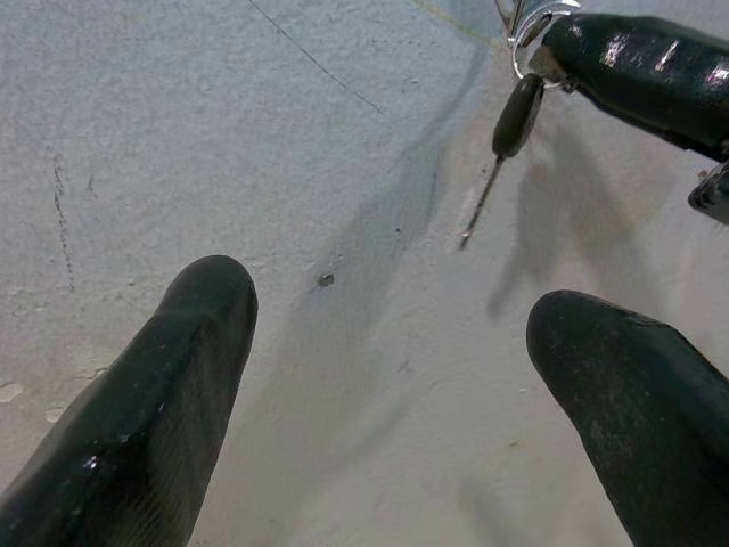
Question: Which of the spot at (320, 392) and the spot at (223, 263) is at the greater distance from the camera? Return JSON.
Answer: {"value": "spot at (320, 392)"}

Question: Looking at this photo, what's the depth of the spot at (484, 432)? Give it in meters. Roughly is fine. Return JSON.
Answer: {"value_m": 0.33}

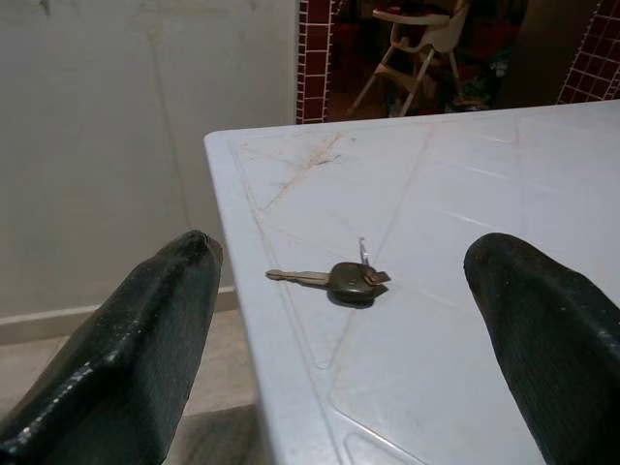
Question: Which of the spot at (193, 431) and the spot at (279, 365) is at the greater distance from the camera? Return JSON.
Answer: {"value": "spot at (193, 431)"}

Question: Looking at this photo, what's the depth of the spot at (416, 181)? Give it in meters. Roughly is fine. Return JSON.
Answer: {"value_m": 0.41}

